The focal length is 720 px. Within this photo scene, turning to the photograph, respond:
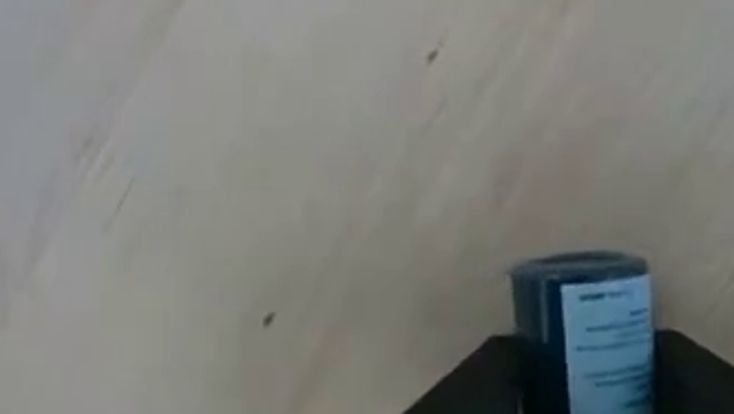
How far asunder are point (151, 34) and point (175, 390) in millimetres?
53

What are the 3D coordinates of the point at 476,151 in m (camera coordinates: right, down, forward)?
(0.016, -0.008, 0.102)

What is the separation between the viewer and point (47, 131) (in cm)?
11.6

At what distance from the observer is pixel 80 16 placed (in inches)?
4.50

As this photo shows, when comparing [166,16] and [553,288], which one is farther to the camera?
[166,16]

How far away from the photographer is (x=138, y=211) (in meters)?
0.113

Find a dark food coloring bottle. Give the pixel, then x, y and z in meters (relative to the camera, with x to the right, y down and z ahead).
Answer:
(584, 364), at (0.027, 0.019, 0.085)

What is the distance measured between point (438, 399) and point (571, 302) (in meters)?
0.020

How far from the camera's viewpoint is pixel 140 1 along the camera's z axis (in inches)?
4.42

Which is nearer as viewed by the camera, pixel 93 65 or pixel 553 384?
pixel 553 384

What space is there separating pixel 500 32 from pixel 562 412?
0.174 ft

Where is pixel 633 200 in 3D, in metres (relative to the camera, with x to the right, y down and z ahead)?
(0.038, -0.001, 0.097)

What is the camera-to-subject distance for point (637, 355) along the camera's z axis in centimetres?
8.5

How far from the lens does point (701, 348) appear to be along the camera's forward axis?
90mm

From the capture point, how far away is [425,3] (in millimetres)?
103

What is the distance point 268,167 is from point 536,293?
0.044 meters

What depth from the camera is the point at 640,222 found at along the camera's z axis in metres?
0.097
